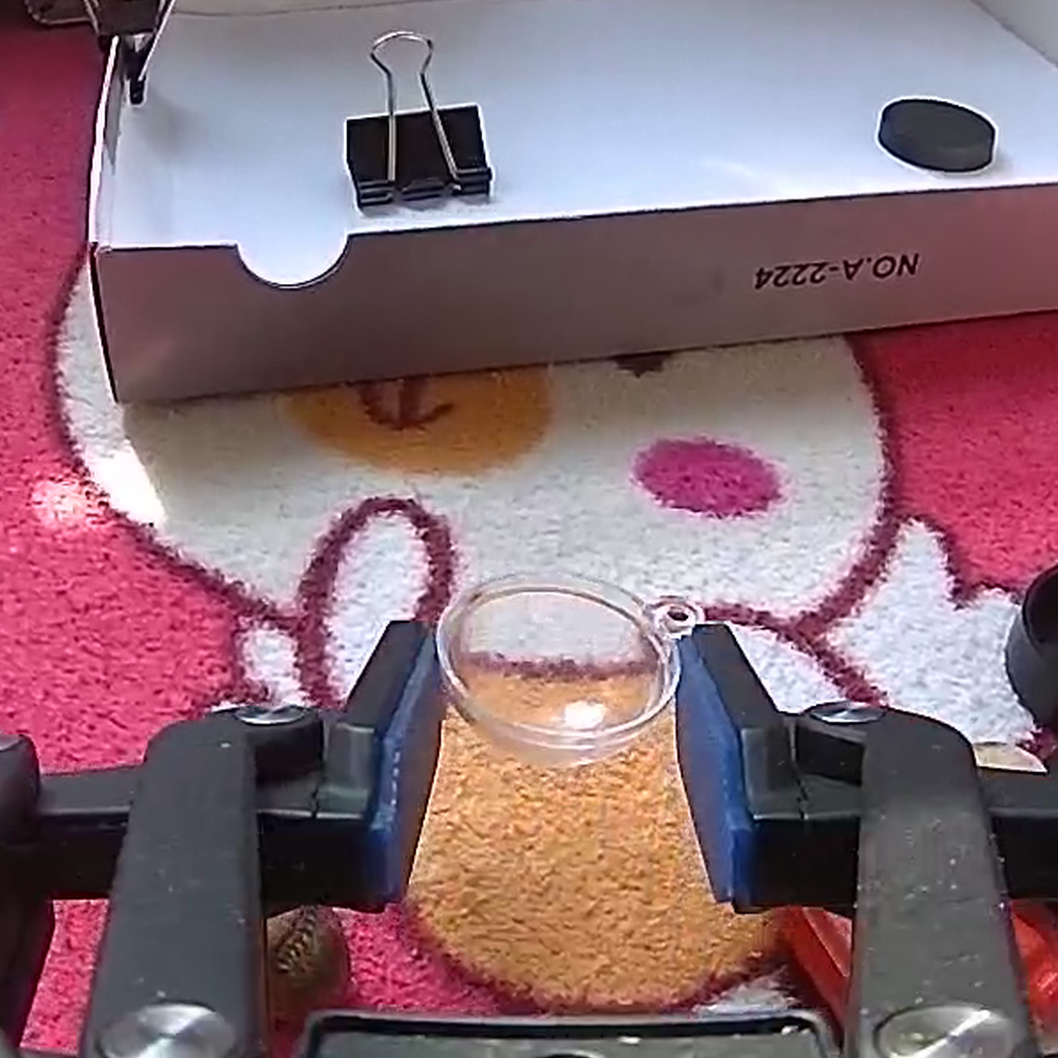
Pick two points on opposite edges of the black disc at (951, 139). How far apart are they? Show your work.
Physical size ~ 3.3 cm
Endpoints: (878, 121), (994, 150)
Size in the image = sqrt((994 - 878)**2 + (150 - 121)**2) = 120 px
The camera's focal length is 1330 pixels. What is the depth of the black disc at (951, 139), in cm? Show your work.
Depth = focal length * physical size / size in the image = 1330 * 3.3 / 120 = 36.6 cm
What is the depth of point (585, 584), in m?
0.216
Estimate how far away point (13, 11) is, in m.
0.450
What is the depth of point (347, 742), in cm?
10.9
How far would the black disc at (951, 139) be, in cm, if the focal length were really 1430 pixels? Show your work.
Depth = focal length * physical size / size in the image = 1430 * 3.3 / 120 = 39.3 cm
